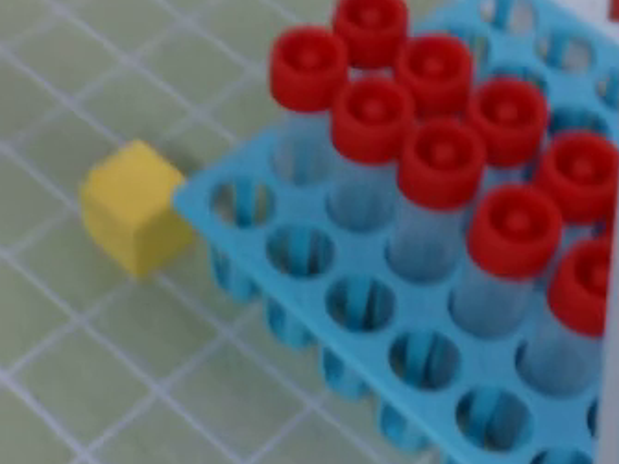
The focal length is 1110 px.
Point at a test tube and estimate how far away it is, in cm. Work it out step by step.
Location: (442, 161)
Edges: (409, 280), (454, 120)
Apparent span = sqrt((454 - 409)^2 + (280 - 120)^2) = 166 px
True span ≈ 5.8 cm
Distance from the camera = focal length * true span / apparent span = 1110 * 5.8 / 166 = 38.8 cm
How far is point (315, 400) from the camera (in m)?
0.452
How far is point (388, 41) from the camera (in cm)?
41.1
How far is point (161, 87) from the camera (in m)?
0.500
